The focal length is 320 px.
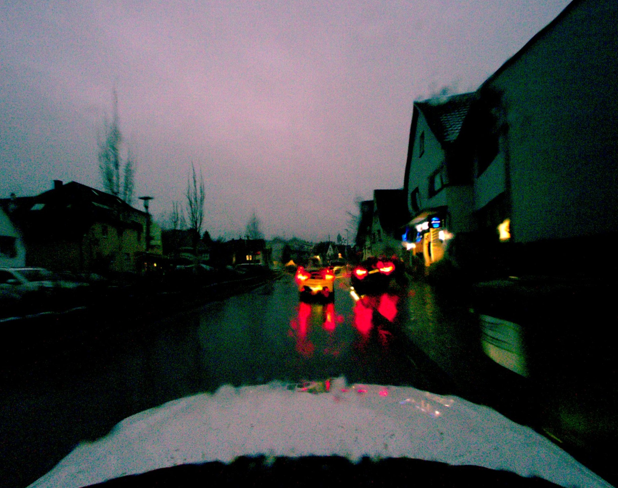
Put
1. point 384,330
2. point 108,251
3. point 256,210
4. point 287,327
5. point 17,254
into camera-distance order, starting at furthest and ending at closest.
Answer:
1. point 108,251
2. point 256,210
3. point 17,254
4. point 287,327
5. point 384,330

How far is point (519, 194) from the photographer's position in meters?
9.51

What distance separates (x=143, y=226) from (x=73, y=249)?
2109cm

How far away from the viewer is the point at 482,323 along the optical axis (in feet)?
10.4

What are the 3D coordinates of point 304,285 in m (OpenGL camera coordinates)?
(-0.21, -1.88, -14.59)

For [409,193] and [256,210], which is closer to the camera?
[409,193]

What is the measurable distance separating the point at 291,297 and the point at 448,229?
7.84 m

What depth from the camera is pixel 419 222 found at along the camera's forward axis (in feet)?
64.3

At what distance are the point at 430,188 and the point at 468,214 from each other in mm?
3875

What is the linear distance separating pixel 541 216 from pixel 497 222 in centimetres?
217

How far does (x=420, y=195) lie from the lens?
1949 cm

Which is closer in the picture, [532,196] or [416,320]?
[416,320]

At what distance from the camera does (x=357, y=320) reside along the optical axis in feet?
27.7

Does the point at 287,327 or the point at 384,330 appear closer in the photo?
the point at 384,330

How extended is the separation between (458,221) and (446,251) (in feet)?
4.65

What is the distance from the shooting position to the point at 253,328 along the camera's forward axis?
298 inches

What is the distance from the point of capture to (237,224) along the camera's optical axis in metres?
58.0

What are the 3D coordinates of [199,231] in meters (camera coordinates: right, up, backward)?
(-5.76, 0.60, -16.84)

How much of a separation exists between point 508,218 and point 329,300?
25.6 ft

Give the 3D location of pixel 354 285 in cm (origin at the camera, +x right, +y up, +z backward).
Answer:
(291, -270, -2052)

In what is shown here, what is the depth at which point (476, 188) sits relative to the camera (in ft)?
46.7

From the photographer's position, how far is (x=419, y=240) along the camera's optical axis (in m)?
22.3

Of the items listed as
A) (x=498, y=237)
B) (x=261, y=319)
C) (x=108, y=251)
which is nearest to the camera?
(x=261, y=319)
